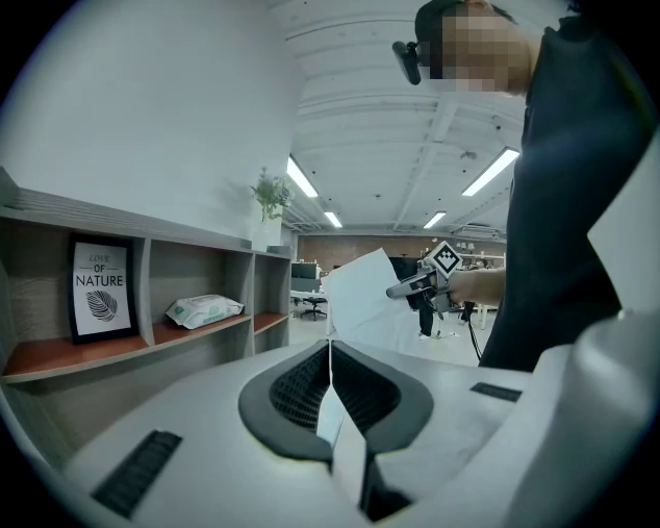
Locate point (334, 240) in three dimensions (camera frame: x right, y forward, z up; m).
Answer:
(0.137, 4.580, 0.706)

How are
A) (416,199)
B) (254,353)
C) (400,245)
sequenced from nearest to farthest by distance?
1. (254,353)
2. (416,199)
3. (400,245)

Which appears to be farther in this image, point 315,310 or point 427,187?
point 315,310

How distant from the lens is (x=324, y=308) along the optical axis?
3851mm

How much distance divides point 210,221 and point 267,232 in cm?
23.2

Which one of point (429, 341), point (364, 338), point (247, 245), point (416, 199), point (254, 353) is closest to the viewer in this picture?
point (364, 338)

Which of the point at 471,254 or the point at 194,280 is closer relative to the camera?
the point at 194,280

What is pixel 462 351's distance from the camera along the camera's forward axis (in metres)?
1.849

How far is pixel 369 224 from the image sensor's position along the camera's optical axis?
13.882ft

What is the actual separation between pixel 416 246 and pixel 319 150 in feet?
12.208

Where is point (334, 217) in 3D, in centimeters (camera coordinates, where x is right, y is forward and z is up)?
(11.8, 390.0, 119.3)

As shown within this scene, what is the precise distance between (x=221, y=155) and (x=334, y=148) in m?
1.920

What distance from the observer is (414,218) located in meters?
3.987

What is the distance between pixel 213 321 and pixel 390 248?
4.537 metres

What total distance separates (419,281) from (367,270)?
0.438 ft

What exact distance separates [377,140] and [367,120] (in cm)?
33.8

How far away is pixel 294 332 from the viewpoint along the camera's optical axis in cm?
264.6

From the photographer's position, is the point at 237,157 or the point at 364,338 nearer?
the point at 364,338

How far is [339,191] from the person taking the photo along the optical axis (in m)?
3.074

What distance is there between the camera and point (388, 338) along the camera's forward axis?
14.78 inches

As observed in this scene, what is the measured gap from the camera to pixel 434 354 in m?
1.919

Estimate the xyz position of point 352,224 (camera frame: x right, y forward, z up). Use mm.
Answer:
(625, 4301, 1110)

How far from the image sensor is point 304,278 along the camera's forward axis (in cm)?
278.8
